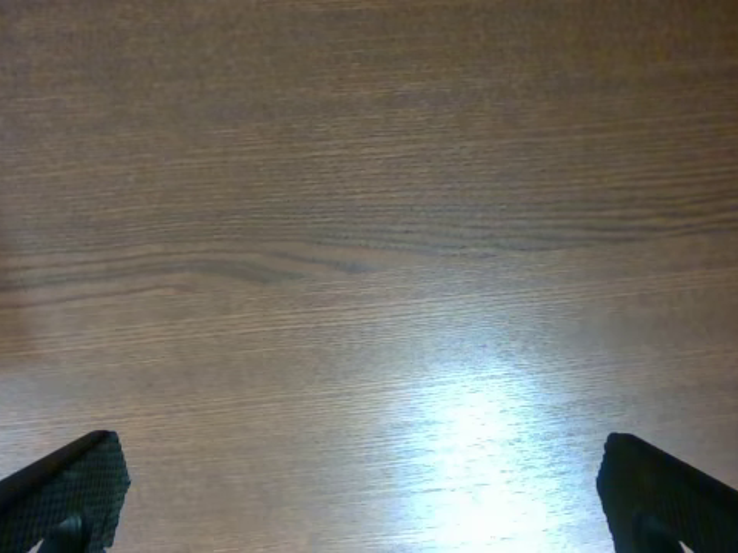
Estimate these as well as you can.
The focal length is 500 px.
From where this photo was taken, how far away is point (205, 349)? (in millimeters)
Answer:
approx. 284 millimeters
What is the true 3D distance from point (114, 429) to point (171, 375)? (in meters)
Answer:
approx. 0.049 meters
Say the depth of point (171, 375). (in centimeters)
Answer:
approx. 28.5 centimeters
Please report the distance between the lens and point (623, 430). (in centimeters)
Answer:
approx. 33.4 centimeters
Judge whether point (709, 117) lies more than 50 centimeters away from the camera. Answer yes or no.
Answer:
no
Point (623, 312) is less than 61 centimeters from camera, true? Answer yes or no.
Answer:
yes
